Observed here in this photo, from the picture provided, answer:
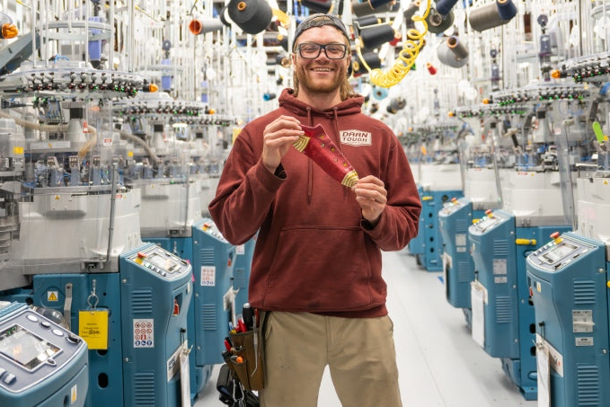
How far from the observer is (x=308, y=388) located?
2108 millimetres

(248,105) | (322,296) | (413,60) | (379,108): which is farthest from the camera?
(379,108)

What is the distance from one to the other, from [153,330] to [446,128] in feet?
20.8

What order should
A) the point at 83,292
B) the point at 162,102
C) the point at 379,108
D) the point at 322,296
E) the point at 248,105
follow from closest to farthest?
the point at 322,296
the point at 83,292
the point at 162,102
the point at 248,105
the point at 379,108

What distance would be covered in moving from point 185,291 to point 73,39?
1.53 m

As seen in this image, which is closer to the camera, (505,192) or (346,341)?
(346,341)

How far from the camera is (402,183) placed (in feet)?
7.28

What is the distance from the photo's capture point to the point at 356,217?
212 centimetres

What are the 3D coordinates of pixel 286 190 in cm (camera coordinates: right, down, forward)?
(-6, -5, 212)

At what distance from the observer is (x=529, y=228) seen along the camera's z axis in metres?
4.48

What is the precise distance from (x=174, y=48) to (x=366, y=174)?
390cm

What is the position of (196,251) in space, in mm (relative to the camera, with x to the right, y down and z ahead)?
(-817, 358, 4728)

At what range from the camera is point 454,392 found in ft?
15.4

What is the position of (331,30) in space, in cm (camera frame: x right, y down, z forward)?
(9, -59, 216)

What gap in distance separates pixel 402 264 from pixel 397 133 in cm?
317

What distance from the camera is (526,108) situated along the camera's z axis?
5061mm

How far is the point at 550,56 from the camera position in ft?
15.2

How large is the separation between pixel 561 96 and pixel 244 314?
118 inches

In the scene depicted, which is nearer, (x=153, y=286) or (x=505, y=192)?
(x=153, y=286)

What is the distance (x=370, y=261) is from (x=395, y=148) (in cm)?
41

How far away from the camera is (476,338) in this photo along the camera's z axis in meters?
5.05

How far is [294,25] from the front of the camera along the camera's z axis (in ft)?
21.5
